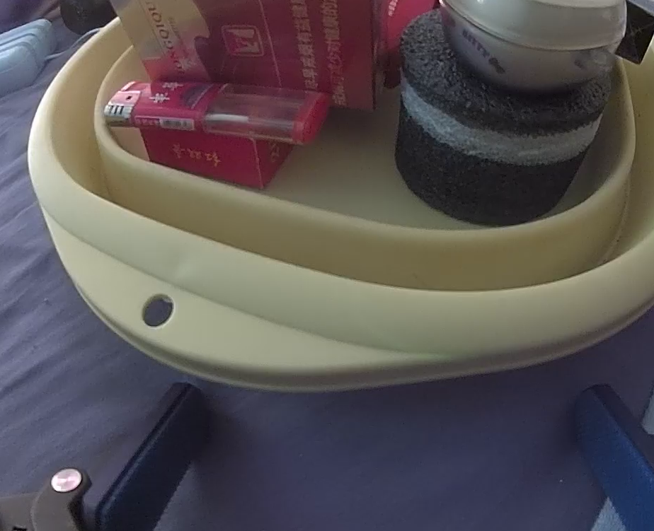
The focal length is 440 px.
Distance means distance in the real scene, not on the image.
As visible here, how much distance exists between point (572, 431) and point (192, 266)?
0.108m

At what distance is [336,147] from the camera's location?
6.49 inches

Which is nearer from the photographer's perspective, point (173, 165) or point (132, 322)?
point (132, 322)

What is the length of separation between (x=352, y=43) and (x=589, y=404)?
0.393 feet

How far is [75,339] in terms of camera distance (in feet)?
0.436

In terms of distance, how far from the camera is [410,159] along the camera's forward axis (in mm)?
139

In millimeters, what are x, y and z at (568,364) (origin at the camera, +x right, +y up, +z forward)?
(69, -29, 110)

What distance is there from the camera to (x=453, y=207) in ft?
0.458

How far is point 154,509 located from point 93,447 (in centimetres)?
4.2

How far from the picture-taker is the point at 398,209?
0.146 meters

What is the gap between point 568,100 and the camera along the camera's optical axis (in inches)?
4.03

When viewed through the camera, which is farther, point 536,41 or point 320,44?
point 320,44

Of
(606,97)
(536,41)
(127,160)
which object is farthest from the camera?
(127,160)

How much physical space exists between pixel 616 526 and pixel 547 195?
103 millimetres

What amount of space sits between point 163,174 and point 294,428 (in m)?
0.081

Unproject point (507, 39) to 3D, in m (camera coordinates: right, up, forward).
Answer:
(0.041, 0.055, 0.087)

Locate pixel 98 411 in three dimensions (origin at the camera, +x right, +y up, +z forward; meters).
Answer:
(-0.073, -0.045, 0.118)

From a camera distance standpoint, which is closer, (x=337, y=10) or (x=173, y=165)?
(x=337, y=10)

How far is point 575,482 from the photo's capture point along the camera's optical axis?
92mm

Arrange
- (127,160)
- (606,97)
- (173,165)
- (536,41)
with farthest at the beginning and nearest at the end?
1. (173,165)
2. (127,160)
3. (606,97)
4. (536,41)

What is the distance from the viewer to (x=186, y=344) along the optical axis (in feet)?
0.299

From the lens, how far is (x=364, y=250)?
0.349 ft

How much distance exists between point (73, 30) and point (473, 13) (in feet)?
0.982
